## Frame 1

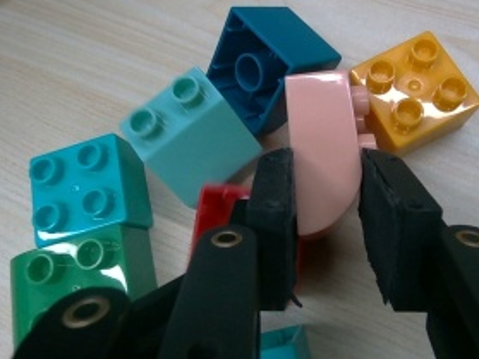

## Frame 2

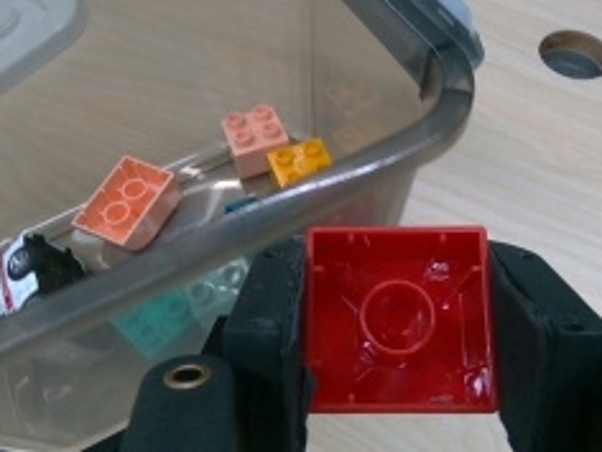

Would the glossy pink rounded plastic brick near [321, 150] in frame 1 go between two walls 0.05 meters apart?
Yes
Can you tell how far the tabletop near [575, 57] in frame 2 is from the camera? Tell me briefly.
About 0.392 meters from the camera.
